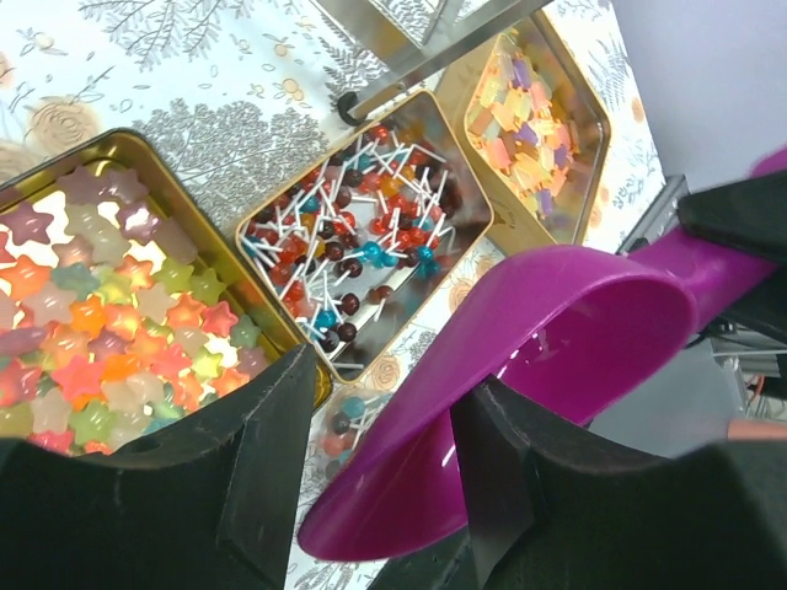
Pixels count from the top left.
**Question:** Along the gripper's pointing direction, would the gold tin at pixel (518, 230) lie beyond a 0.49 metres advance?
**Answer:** Nope

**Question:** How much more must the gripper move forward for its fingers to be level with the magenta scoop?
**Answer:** Around 0.010 metres forward.

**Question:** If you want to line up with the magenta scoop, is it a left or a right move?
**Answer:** Right, judging by the image.

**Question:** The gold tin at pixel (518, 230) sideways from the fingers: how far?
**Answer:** 0.117 metres to the right.

